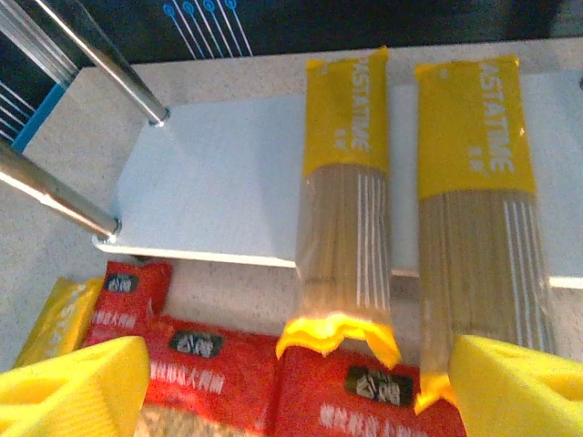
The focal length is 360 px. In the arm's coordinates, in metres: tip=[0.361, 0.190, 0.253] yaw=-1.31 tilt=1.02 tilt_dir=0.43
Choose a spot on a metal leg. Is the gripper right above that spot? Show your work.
Metal leg: at (21, 173)
Spot straight below the gripper: (369, 405)
Gap right in the picture: about -0.249 m
Gap up in the picture: about 0.165 m
Picture right, in the arm's axes = (cos(yaw), sin(yaw)) = (cos(-1.31), sin(-1.31)) = (0.258, -0.966)
Picture up, in the arm's axes = (-sin(yaw), cos(yaw)) = (0.966, 0.258)
Move = gap right * picture right + gap up * picture up = -0.249 * (0.258, -0.966) + 0.165 * (0.966, 0.258) = (0.095, 0.283) m
New position = tip + move = (0.361, 0.190) + (0.095, 0.283) = (0.456, 0.473) m
Length of the move = sqrt(0.095^2 + 0.283^2) = 0.299 m
Lined up (within 0.02 m)? 0.299 >= 0.02, so no
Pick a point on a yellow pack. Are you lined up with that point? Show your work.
Yellow pack: at (61, 325)
Spot straight below the gripper: (369, 405)
Gap right in the picture: about -0.327 m
Gap up in the picture: about 0.085 m
Picture right, in the arm's axes = (cos(yaw), sin(yaw)) = (cos(-1.31), sin(-1.31)) = (0.258, -0.966)
Picture up, in the arm's axes = (-sin(yaw), cos(yaw)) = (0.966, 0.258)
Move = gap right * picture right + gap up * picture up = -0.327 * (0.258, -0.966) + 0.085 * (0.966, 0.258) = (-0.002, 0.338) m
New position = tip + move = (0.361, 0.190) + (-0.002, 0.338) = (0.359, 0.528) m
Length of the move = sqrt((-0.002)^2 + 0.338^2) = 0.338 m
Lined up (within 0.02 m)? 0.338 >= 0.02, so no
